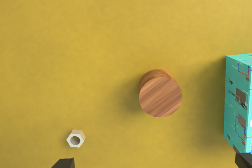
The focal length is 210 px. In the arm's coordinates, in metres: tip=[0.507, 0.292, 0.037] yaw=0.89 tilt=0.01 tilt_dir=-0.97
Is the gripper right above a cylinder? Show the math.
Cylinder: at (159, 93)
Going straight down, the gripper lands at: (146, 103)
Error right in the image ≈ 0.012 m
Error up in the image ≈ 0.009 m
Image right, in the arm's axes = (cos(yaw), sin(yaw)) = (cos(0.89), sin(0.89)) = (0.629, 0.777)
Image up, in the arm's axes = (-sin(yaw), cos(yaw)) = (-0.777, 0.629)
Move = error right × image right + error up × image up = 0.012 × (0.629, 0.777) + 0.009 × (-0.777, 0.629) = (0.001, 0.015) m
Target = tip + move = (0.507, 0.292) + (0.001, 0.015) = (0.508, 0.307) m
Length of the move = √(0.001² + 0.015²) = 0.015 m
Lined up (within 0.02 m)? 0.015 < 0.02, so yes
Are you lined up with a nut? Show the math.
Nut: at (74, 141)
Going straight down, the gripper lands at: (146, 103)
Error right in the image ≈ -0.077 m
Error up in the image ≈ -0.053 m
Image right, in the arm's axes = (cos(yaw), sin(yaw)) = (cos(0.89), sin(0.89)) = (0.629, 0.777)
Image up, in the arm's axes = (-sin(yaw), cos(yaw)) = (-0.777, 0.629)
Move = error right × image right + error up × image up = -0.077 × (0.629, 0.777) + (-0.053) × (-0.777, 0.629) = (-0.007, -0.093) m
Target = tip + move = (0.507, 0.292) + (-0.007, -0.093) = (0.500, 0.199) m
Length of the move = √((-0.007)² + (-0.093)²) = 0.093 m
Lined up (within 0.02 m)? 0.093 ≥ 0.02, so no
